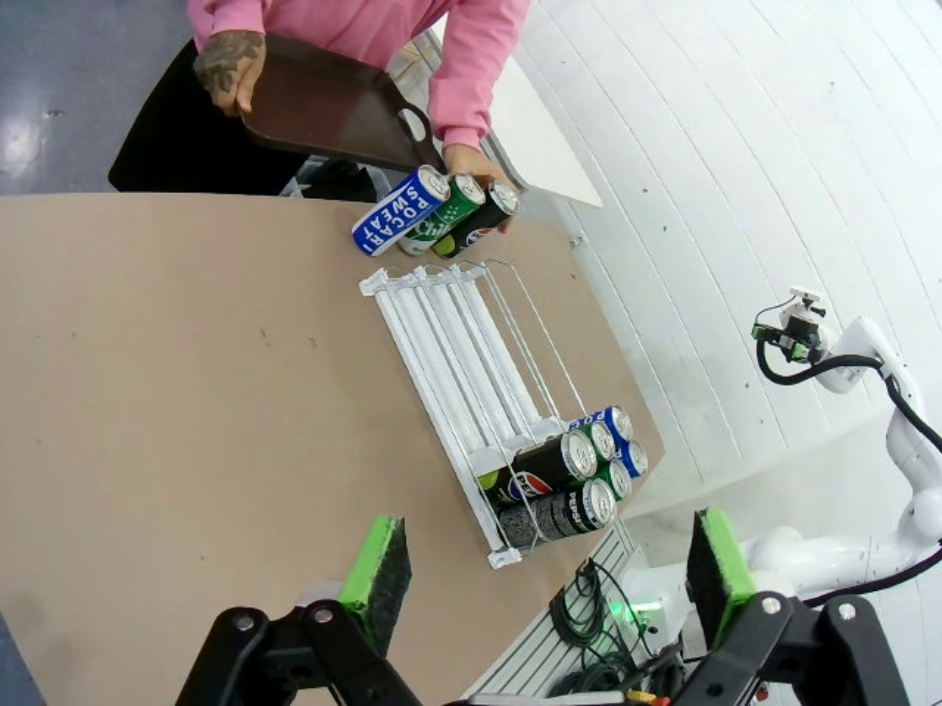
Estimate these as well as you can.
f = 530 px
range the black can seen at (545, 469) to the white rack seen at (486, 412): 16.0 cm
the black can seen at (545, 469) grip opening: 5.4 cm
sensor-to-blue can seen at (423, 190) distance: 59.9 cm
